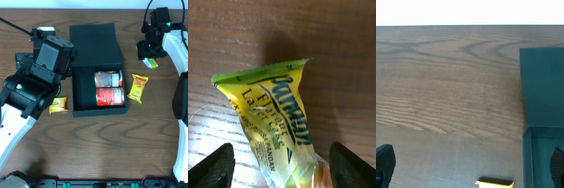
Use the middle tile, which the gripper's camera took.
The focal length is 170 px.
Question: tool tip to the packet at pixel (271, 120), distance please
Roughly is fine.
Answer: Around 2 cm, I'd say.

